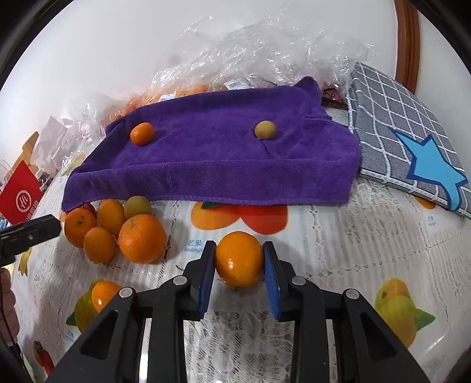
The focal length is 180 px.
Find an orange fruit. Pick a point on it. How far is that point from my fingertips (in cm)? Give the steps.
Where the fingertips would meet: at (241, 249), depth ≈ 12.9 cm
Orange fruit: at (239, 257), depth ≈ 9.9 cm
Forward = object depth - fingertip depth = 9.9 - 12.9 = -3.0 cm
Right of the fingertips ≈ -0.1 cm
Down from the fingertips ≈ -0.4 cm
Straight-line distance = √(forward² + right² + down²) = √((-3.0)² + (-0.1)² + (-0.4)²) = 3.0 cm
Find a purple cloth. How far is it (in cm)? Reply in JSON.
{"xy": [205, 153], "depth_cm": 20.9}
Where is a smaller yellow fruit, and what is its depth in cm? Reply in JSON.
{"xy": [136, 205], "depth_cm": 14.5}
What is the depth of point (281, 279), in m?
0.08
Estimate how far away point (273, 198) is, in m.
0.15
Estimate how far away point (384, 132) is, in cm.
18.3
